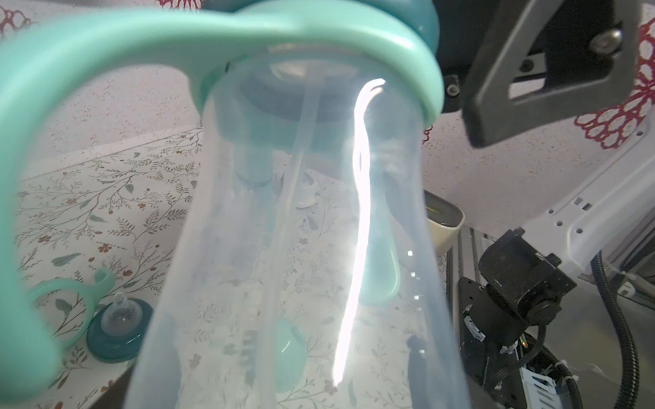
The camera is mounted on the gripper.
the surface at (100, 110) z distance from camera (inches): 22
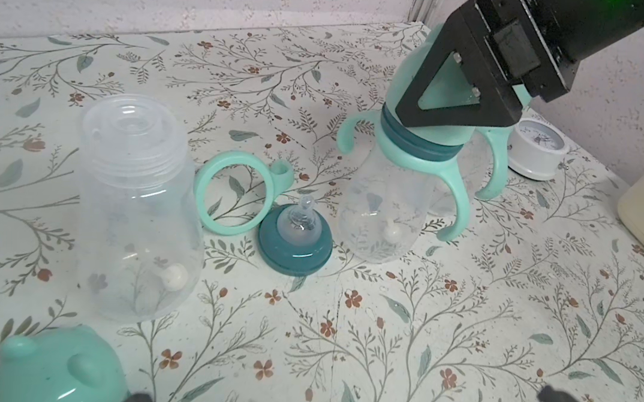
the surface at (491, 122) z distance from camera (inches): 9
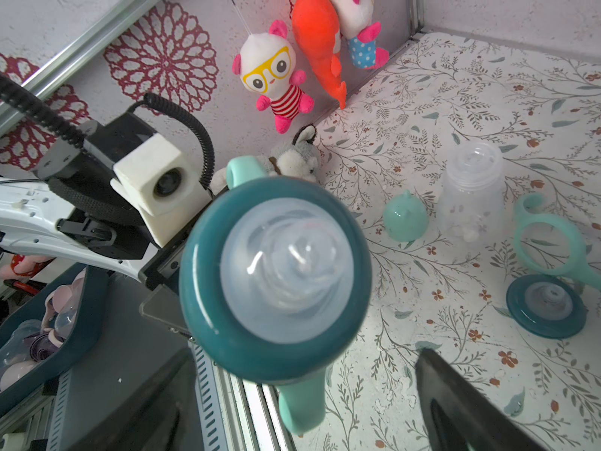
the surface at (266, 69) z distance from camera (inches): 20
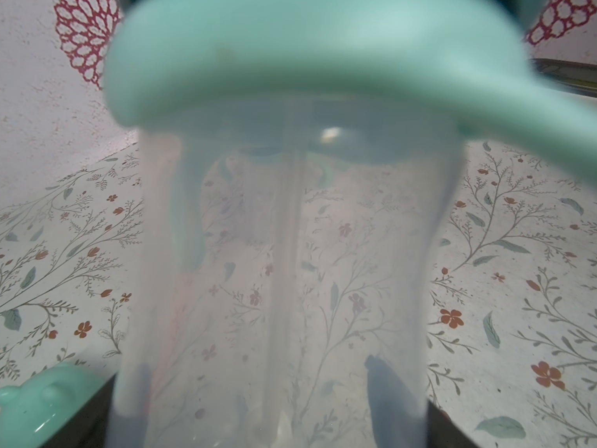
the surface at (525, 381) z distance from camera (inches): 9
